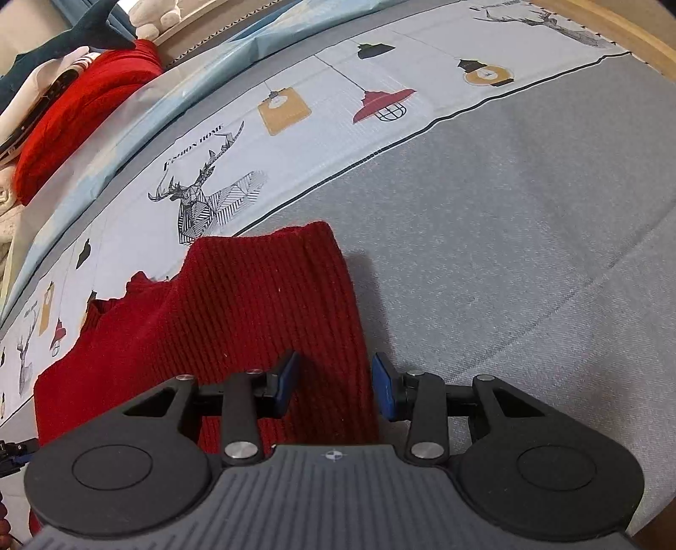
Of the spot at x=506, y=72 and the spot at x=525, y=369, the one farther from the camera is the spot at x=506, y=72.
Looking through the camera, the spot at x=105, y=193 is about 54 centimetres away.
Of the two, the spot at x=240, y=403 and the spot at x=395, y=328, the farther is the spot at x=395, y=328.
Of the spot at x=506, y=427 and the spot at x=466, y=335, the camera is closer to the spot at x=506, y=427.
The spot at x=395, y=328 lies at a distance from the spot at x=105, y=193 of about 68 centimetres.
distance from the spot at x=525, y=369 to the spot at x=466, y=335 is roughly 4 centimetres
